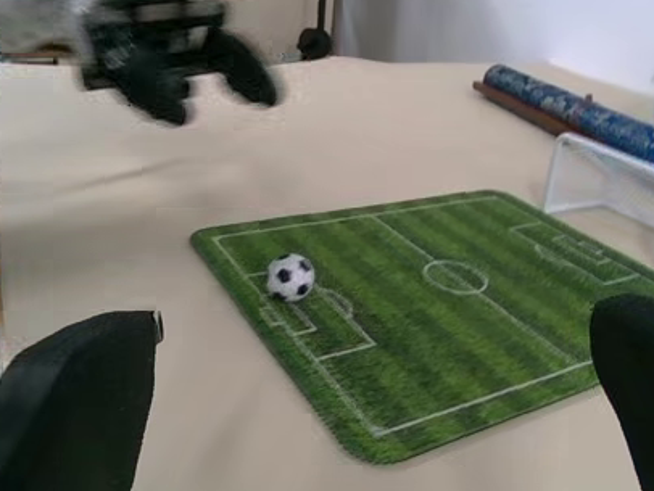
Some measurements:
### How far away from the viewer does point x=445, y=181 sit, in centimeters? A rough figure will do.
Approximately 48 cm

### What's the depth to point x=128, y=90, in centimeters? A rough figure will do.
Approximately 35 cm

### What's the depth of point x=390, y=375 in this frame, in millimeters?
Approximately 259 mm

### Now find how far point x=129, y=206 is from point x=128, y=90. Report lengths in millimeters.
Approximately 75 mm

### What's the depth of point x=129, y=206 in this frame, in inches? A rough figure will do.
Approximately 16 in

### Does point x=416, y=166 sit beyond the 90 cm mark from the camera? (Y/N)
N

